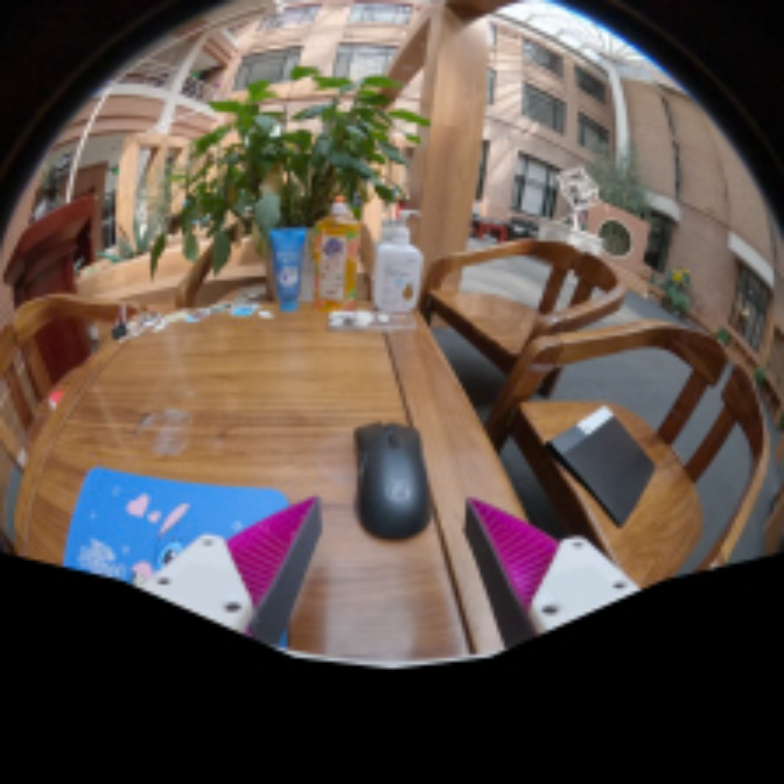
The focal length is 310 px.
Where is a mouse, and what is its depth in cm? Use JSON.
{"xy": [393, 495], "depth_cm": 22.3}
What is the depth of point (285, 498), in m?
0.240
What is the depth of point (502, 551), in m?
0.104
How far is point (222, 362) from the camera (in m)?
0.394
